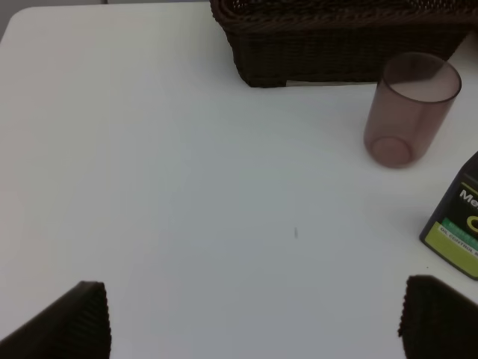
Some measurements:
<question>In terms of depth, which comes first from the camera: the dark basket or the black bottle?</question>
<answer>The black bottle</answer>
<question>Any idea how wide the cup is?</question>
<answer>0.067 meters</answer>
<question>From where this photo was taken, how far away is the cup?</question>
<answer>0.411 meters</answer>
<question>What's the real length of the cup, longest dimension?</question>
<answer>0.115 meters</answer>
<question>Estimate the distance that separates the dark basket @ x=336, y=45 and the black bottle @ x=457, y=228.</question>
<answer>0.239 meters</answer>
